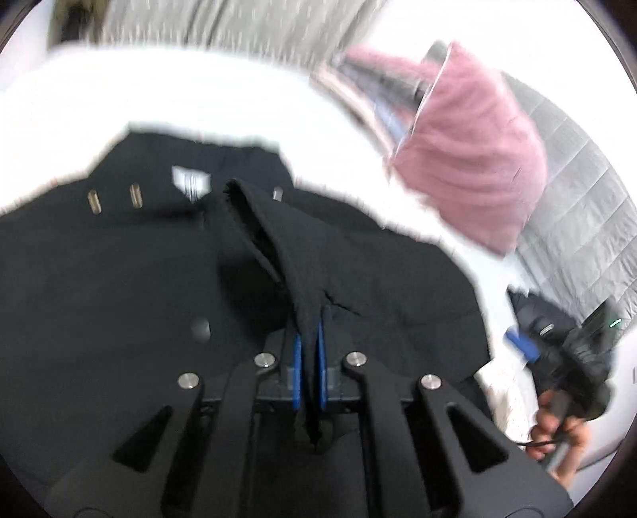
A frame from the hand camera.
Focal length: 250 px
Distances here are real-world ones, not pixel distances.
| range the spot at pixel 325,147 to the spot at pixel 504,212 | 479 millimeters |
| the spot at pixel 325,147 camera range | 489 millimeters |
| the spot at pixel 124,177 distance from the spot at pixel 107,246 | 88 millimeters |
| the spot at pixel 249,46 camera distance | 1452 millimeters |
